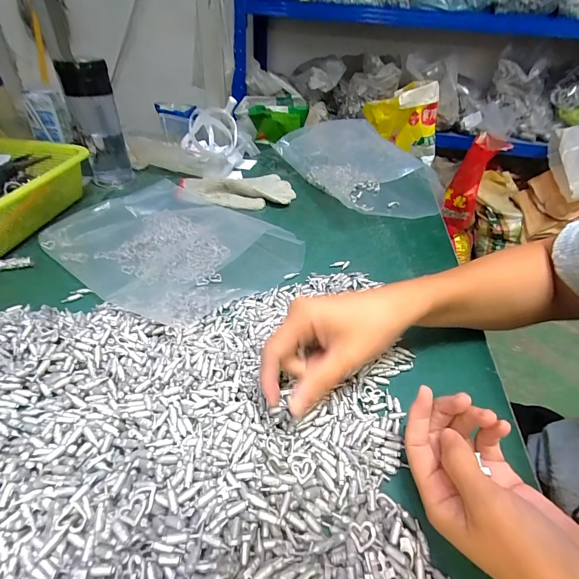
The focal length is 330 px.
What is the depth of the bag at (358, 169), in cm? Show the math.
Endpoints: (304, 127), (429, 216)
Real size ≈ 26.9 cm
Size in the image = √((429 − 304)² + (216 − 127)²) = 153 px
Distance from the camera = focal length × real size ÷ size in the image = 330 × 26.9 ÷ 153 = 58.0 cm
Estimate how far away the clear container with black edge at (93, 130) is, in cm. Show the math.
Endpoints: (78, 61), (121, 186)
Real size ≈ 21.8 cm
Size in the image = √((121 − 78)² + (186 − 61)²) = 132 px
Distance from the camera = focal length × real size ÷ size in the image = 330 × 21.8 ÷ 132 = 54.5 cm
